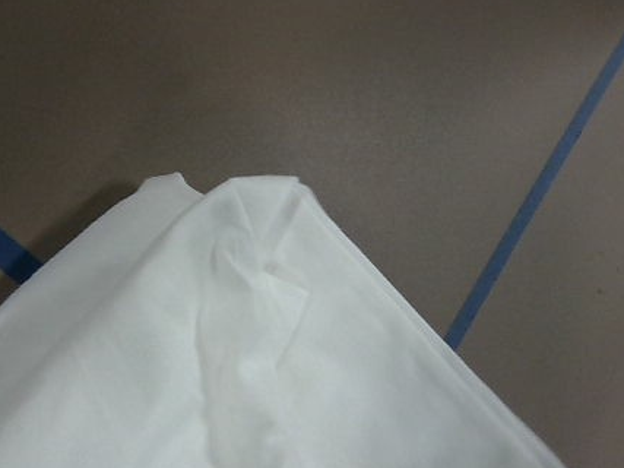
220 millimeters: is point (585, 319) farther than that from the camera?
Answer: Yep.
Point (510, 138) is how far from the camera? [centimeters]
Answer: Roughly 35.1 centimeters from the viewpoint.
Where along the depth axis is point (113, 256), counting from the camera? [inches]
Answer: Approximately 9.1 inches.
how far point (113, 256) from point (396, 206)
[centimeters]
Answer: Best guess: 13.3 centimeters.
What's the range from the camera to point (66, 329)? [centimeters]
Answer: 22.3 centimeters from the camera.
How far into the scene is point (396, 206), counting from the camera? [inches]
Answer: About 12.2 inches from the camera.
